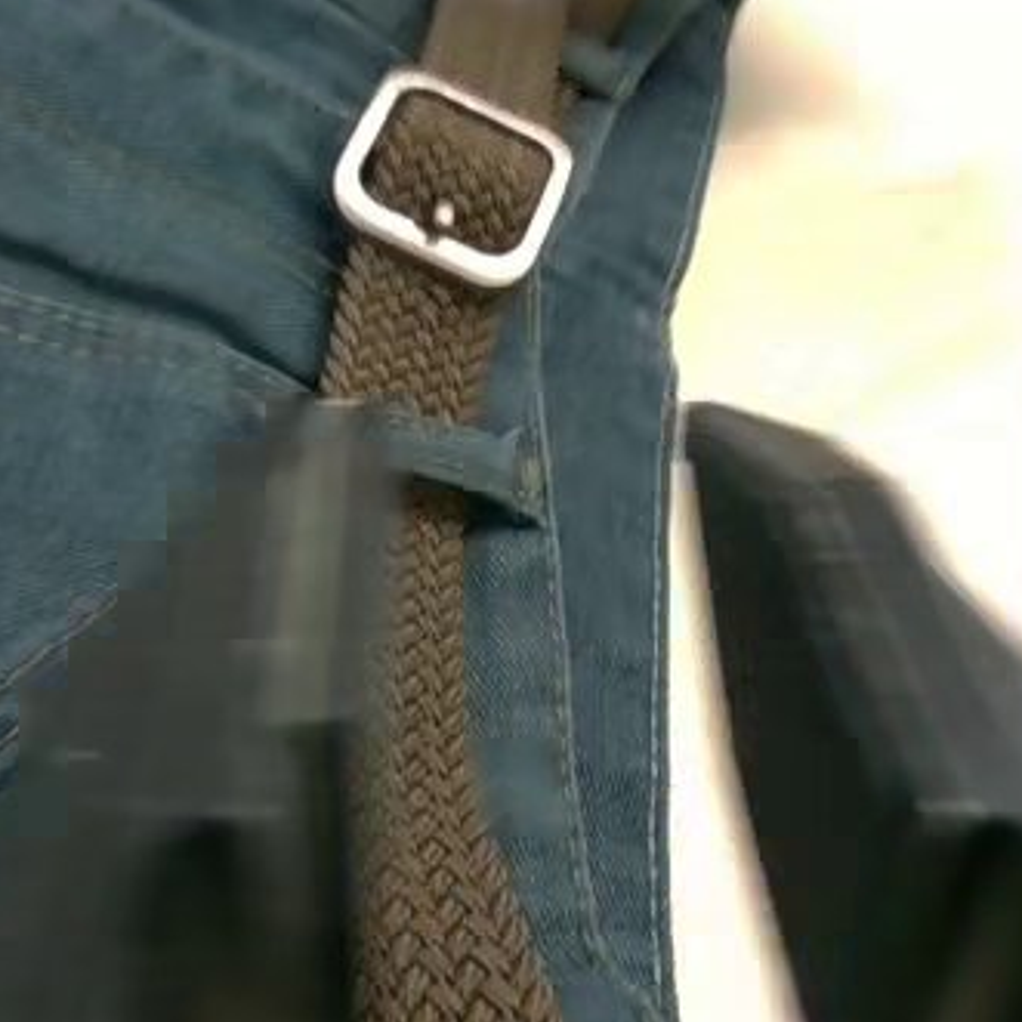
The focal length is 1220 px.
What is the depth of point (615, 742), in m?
0.176
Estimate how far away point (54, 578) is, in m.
0.160
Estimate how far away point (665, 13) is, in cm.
30.2
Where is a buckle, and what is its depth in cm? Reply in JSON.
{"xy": [495, 270], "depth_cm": 21.2}
